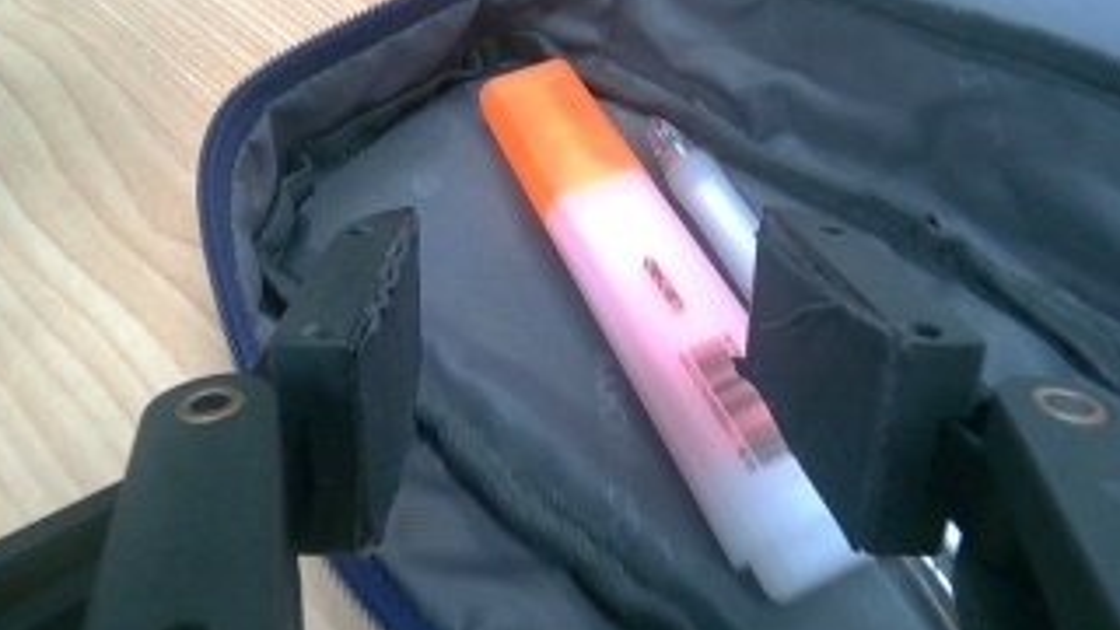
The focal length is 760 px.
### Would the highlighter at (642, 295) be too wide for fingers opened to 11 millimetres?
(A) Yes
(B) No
(A)

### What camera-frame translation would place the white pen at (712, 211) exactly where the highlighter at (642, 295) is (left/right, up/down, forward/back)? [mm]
left: 17 millimetres, down: 16 millimetres and back: 17 millimetres

